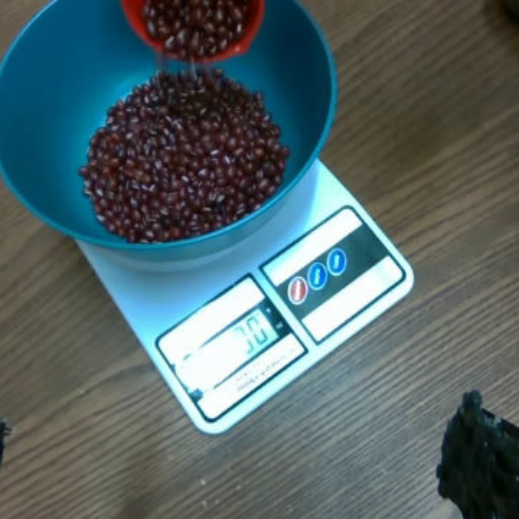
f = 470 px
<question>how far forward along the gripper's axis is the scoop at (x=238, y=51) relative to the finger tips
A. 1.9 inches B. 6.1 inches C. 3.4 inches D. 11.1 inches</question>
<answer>B</answer>
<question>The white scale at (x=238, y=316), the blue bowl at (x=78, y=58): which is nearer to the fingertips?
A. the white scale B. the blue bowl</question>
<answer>A</answer>
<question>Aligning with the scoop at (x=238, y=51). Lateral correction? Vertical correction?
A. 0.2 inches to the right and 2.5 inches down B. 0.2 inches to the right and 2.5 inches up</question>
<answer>B</answer>
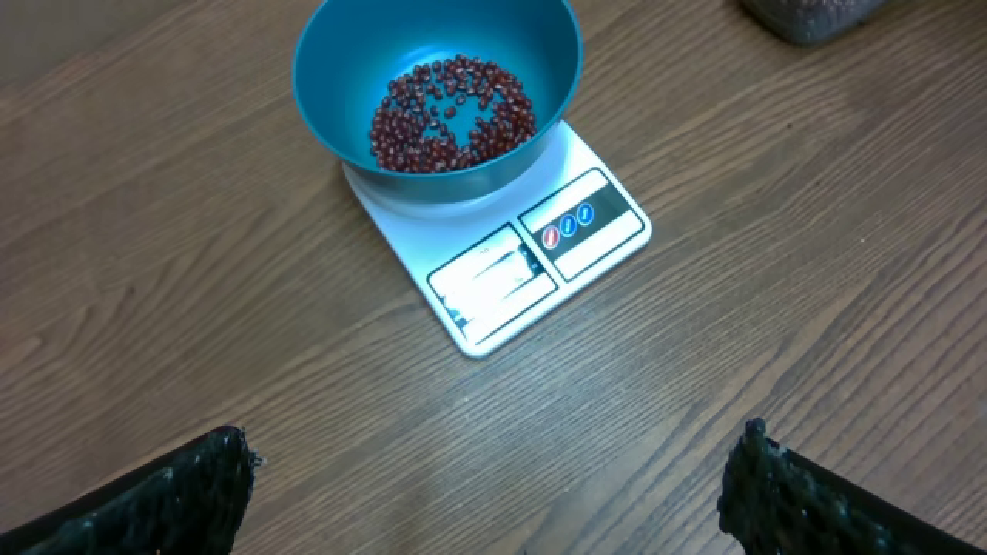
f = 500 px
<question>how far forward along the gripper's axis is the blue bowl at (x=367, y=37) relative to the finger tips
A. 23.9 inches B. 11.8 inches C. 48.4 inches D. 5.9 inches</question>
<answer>B</answer>
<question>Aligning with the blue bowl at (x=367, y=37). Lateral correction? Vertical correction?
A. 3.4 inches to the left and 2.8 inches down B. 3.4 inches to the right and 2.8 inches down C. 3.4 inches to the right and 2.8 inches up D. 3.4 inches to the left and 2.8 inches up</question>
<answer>D</answer>
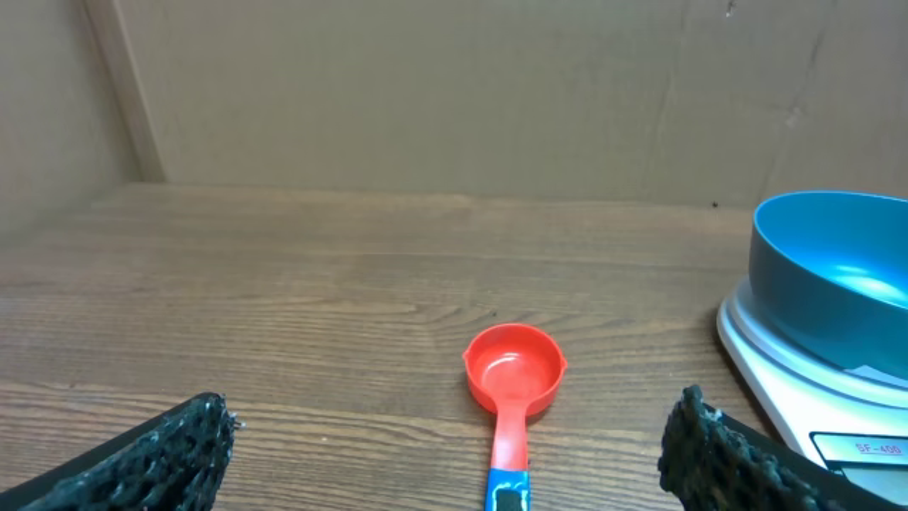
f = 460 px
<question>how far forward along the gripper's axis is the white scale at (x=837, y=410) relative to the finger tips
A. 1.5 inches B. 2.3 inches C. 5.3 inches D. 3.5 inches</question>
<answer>C</answer>
